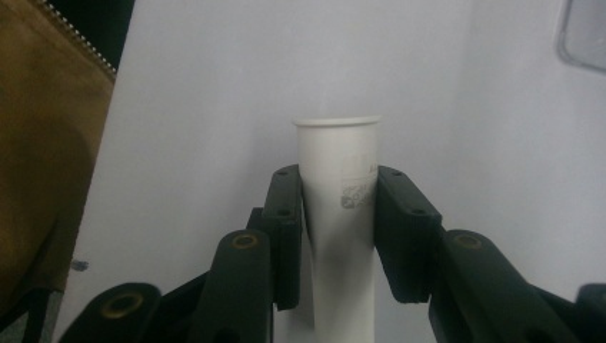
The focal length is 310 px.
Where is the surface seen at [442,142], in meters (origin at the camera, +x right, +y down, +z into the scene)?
(0.060, -0.012, 0.132)

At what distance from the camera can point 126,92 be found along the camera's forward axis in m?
0.12

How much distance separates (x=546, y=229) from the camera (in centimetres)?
13.4

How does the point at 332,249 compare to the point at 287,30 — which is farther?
the point at 287,30

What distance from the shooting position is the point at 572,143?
0.14 meters

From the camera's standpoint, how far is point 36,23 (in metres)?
0.13

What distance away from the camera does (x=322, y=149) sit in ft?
0.28

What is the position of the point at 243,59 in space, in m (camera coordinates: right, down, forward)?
(-0.025, -0.046, 0.128)

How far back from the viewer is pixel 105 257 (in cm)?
12.3

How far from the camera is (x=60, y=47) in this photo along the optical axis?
13.5 centimetres

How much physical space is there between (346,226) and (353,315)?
0.03m

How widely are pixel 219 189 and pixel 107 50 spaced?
3.54 inches

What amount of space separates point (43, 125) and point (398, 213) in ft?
0.54

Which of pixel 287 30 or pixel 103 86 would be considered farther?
pixel 103 86

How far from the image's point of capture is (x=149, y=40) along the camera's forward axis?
12.6 centimetres

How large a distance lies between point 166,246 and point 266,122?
0.06 metres

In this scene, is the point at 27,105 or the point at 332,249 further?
the point at 27,105

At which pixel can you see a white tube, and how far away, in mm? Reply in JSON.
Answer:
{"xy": [338, 150], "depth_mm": 85}
